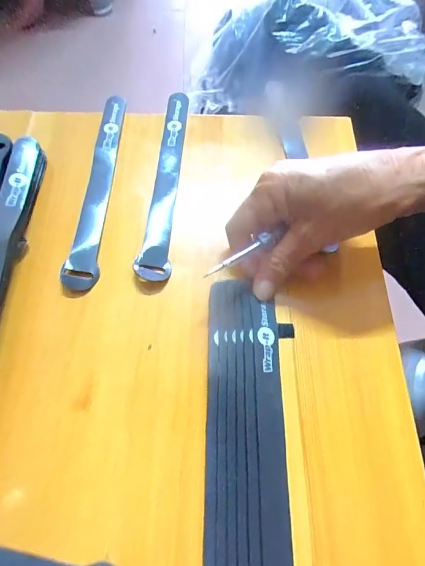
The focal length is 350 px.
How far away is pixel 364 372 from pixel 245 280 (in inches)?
4.09

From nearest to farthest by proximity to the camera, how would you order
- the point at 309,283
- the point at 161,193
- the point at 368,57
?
1. the point at 309,283
2. the point at 161,193
3. the point at 368,57

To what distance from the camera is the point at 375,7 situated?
841mm

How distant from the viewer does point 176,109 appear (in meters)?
0.33

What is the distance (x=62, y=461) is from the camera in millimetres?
208

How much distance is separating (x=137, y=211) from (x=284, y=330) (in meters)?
0.15

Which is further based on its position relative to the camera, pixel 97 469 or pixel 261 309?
pixel 261 309

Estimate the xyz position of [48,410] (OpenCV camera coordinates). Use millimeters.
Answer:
(-103, 81, 219)

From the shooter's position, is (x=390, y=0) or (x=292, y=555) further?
(x=390, y=0)

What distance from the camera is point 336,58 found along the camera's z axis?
70.4cm

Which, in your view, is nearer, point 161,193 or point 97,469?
point 97,469

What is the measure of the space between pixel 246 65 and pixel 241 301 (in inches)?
25.95

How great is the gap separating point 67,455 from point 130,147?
0.809 ft

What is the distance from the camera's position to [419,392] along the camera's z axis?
43.2 centimetres

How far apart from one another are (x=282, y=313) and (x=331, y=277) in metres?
0.05

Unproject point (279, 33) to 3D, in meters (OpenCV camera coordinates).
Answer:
(0.135, -0.506, 0.700)

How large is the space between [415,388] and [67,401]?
0.41 meters

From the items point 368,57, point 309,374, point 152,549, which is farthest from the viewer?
point 368,57

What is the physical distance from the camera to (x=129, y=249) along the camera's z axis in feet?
0.90

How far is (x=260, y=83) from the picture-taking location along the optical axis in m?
0.77

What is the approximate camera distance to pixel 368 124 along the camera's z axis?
0.84m

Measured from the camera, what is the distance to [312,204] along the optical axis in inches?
8.35

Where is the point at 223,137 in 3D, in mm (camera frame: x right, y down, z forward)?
(11, -143, 340)
